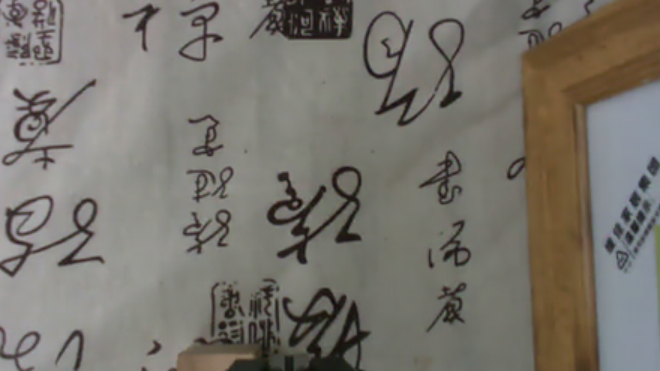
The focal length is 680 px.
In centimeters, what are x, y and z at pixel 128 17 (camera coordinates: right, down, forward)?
(-8.6, -7.2, 28.6)

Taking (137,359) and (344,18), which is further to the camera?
(344,18)

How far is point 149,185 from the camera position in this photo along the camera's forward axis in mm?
278

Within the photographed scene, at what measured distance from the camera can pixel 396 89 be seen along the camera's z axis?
0.944 feet

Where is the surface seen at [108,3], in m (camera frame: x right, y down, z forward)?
(-0.094, -0.078, 0.286)

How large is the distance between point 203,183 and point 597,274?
6.20 inches

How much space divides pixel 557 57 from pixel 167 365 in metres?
0.197

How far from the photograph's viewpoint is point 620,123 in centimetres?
24.8

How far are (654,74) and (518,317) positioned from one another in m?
0.109

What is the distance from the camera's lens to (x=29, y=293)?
0.270 m

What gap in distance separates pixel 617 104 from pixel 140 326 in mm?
201

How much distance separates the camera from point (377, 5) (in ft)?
0.957

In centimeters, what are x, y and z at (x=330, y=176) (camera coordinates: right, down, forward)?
(0.0, -0.4, 28.2)

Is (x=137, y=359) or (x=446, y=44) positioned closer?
(x=137, y=359)

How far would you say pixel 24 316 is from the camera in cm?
26.9

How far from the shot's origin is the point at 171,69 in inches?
11.17

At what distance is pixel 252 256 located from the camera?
0.909ft

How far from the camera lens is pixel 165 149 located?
28.0cm

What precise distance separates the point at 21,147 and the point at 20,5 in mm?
62

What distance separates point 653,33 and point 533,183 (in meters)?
0.080

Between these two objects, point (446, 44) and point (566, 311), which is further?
point (446, 44)
